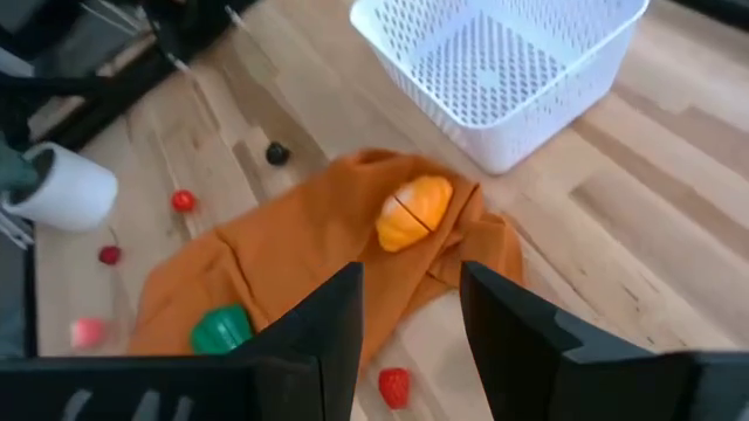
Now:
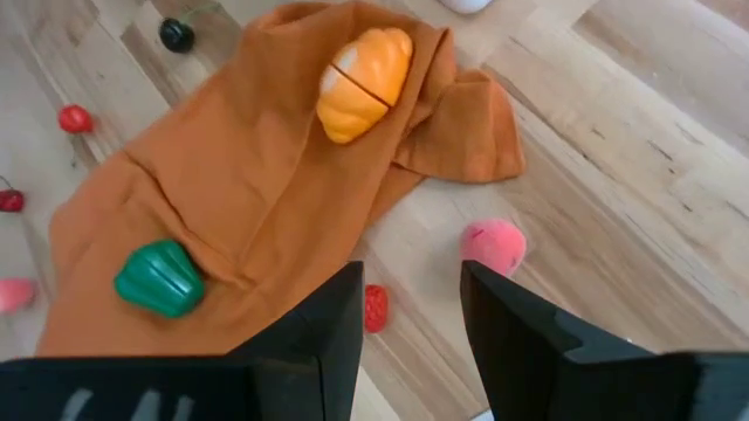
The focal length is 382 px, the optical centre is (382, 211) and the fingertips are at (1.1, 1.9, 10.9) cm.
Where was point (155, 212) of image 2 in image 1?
[232, 282]
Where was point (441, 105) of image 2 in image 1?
[469, 235]
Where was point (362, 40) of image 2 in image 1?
[417, 182]
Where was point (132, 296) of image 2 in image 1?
[204, 349]
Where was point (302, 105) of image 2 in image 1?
[364, 219]
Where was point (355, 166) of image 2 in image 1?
[398, 270]
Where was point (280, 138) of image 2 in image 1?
[342, 240]
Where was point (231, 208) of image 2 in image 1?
[292, 288]
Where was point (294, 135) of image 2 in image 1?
[353, 239]
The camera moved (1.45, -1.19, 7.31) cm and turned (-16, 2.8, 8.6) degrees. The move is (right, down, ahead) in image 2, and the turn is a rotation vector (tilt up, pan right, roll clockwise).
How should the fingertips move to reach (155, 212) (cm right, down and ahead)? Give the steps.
Match in image 1: (232, 282)
Lens distortion: small
Without the rotation = (232, 282) rotated by (16, -2.8, -8.6) degrees = (218, 198)
Parallax in x = 218 - 155 = 63 px
Pixels from centre = 218 - 382 = -164 px
Depth = (focal length * move right - pixels from centre * move ahead) / parallax = (382 * 1.45 - (-164) * 7.31) / 63 = (553.9 - (-1198.84)) / 63 = 1752.74 / 63 = 27.8 cm
Right of the camera: about -16.7 cm
Down from the camera: about 0.1 cm
Offset = (right, down, depth) - fingertips = (-16.7, 0.1, 27.8) - (1.1, 1.9, 10.9) = (-17.8, -1.8, 16.9) cm
Between the fingers? no
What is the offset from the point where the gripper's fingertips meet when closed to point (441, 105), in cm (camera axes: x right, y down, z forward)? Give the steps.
Match in image 1: (469, 235)
Lens distortion: small, but the shift is too small to rely on once the turn is undone
Depth: about 21.2 cm
Right of the camera = (x - centre x) * depth / focal length = (441 - 382) * 21.2 / 382 = 3.3 cm
Down from the camera = (y - centre y) * depth / focal length = (105 - 211) * 21.2 / 382 = -5.9 cm
Offset = (right, down, depth) - fingertips = (3.3, -5.9, 21.2) - (1.1, 1.9, 10.9) = (2.2, -7.8, 10.3) cm
Between the fingers? no
